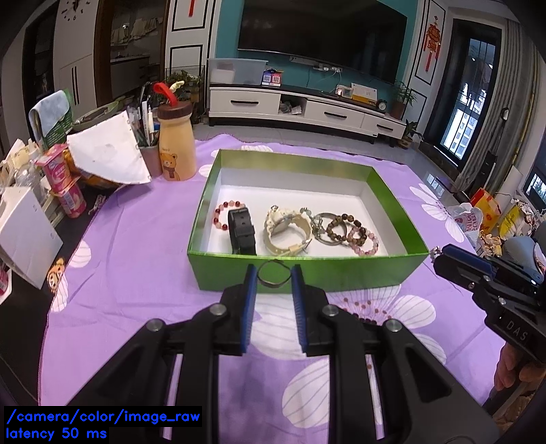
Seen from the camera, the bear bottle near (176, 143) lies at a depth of 31.9 cm.
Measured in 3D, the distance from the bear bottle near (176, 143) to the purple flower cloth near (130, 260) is 20.6 cm.
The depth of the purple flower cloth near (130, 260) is 22.8 cm.
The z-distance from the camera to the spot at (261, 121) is 178.3 cm.
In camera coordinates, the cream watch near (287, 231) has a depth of 30.7 cm.
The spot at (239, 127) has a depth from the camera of 176.7 cm.
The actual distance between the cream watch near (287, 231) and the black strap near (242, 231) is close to 9.8 cm.
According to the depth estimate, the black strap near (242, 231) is 22.5 cm from the camera.
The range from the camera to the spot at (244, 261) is 18.1 cm.
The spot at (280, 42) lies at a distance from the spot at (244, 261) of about 206.0 cm.
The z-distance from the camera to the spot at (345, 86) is 180.5 cm.
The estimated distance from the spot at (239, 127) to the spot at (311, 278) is 181.7 cm.
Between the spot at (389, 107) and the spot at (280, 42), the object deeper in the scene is the spot at (389, 107).
